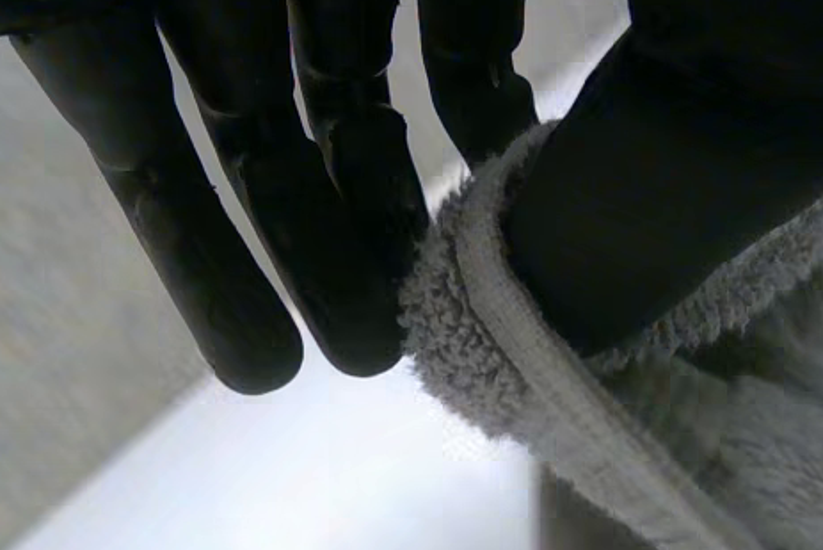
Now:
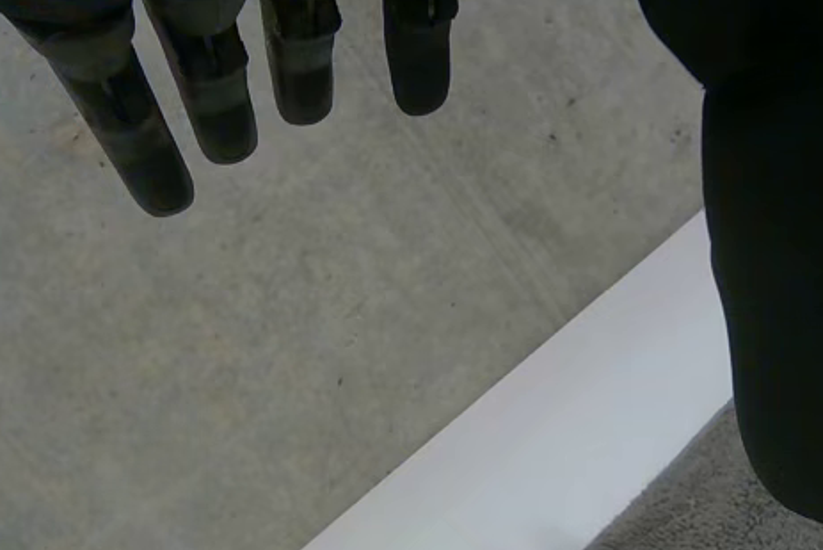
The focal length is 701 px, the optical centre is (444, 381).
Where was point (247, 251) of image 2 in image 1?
[19, 183]
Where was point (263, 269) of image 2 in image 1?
[39, 202]
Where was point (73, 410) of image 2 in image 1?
out of view
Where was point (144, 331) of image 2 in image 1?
out of view
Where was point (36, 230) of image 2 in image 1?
out of view
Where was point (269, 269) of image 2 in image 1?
[45, 203]
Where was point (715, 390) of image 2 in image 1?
hidden
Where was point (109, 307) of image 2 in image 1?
out of view
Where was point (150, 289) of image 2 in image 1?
out of view
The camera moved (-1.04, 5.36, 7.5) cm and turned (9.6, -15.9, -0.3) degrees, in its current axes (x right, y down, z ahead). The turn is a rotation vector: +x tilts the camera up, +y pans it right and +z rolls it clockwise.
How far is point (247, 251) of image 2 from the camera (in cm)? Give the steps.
Same point in image 1: (19, 183)
Lens distortion: small
Without the rotation = (19, 183) rotated by (-9.6, 15.9, 0.3) degrees = (261, 319)
Disparity in y = 319 - 251 = 68 px
Pixels from centre = 319 - 381 = -62 px
Depth = (focal length × move down - pixels from centre × move ahead) / disparity = (701 × 5.36 - (-62) × 7.5) / 68 = (3757.36 - (-465)) / 68 = 4222.36 / 68 = 62.1 cm
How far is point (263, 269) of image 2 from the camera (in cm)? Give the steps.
Same point in image 1: (39, 202)
Lens distortion: small
Without the rotation = (39, 202) rotated by (-9.6, 15.9, 0.3) degrees = (275, 335)
Disparity in y = 335 - 269 = 66 px
Pixels from centre = 335 - 381 = -46 px
Depth = (focal length × move down - pixels from centre × move ahead) / disparity = (701 × 5.36 - (-46) × 7.5) / 66 = (3757.36 - (-345)) / 66 = 4102.36 / 66 = 62.2 cm
